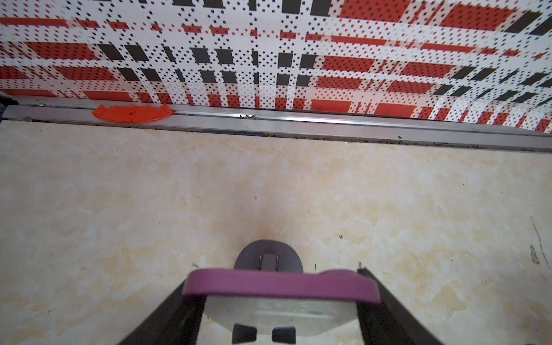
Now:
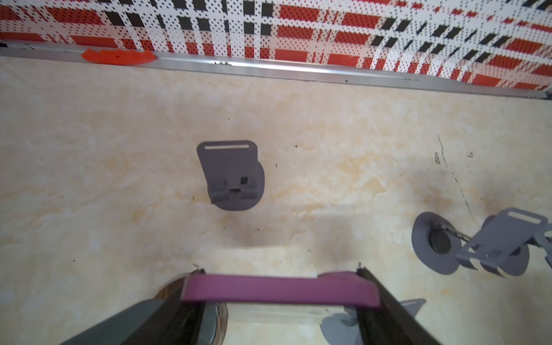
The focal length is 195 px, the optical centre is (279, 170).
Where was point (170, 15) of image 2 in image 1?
[190, 69]
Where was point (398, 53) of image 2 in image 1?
[468, 101]
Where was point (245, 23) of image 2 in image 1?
[278, 75]
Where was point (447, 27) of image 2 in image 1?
[546, 75]
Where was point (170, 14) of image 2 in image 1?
[191, 68]
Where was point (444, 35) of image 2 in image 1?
[539, 83]
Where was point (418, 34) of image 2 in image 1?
[501, 82]
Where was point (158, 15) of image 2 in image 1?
[177, 70]
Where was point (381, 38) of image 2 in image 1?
[449, 87]
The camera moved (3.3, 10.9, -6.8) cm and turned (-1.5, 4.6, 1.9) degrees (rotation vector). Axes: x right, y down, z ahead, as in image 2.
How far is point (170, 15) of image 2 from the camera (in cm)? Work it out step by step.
Same point in image 1: (190, 69)
Lens distortion: small, but non-square pixels can throw off triangulation
Estimated depth ≈ 32.4 cm
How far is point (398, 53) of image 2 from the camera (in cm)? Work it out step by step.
Same point in image 1: (468, 101)
Lens distortion: small, but non-square pixels can throw off triangulation
Estimated depth ≈ 42.0 cm
